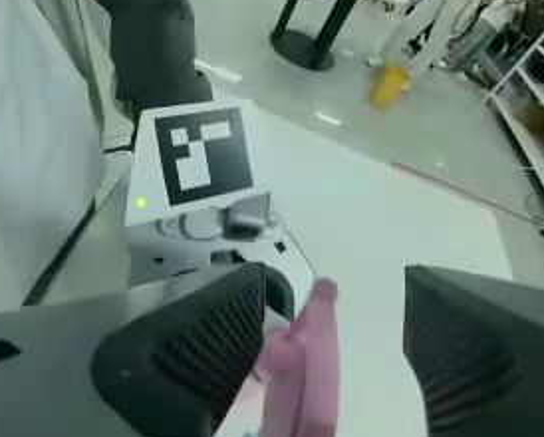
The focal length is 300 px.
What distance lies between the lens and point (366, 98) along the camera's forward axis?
1970 millimetres

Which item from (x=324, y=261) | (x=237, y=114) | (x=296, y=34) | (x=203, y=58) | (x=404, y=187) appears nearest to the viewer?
(x=237, y=114)

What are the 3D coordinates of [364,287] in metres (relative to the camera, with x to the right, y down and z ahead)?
(0.108, 0.086, 0.363)

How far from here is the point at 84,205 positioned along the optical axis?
260mm

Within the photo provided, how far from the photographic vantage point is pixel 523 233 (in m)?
1.781

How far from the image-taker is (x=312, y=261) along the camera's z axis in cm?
36.0

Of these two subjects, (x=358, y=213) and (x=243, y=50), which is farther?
(x=243, y=50)

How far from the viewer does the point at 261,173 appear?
177mm

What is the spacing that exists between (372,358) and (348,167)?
26.5cm

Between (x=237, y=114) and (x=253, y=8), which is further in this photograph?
(x=253, y=8)

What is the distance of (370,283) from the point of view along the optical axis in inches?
14.52

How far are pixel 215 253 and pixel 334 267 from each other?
0.202 meters

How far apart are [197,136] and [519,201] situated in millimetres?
2698

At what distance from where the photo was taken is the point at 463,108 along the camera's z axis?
8.121 feet

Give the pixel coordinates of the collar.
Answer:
[300,416]

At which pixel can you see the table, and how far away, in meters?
[352,201], 0.420 meters

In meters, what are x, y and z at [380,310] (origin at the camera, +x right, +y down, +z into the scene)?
(0.123, 0.114, 0.353)

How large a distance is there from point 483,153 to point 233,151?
272.2 centimetres

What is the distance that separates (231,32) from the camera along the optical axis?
71.97 inches
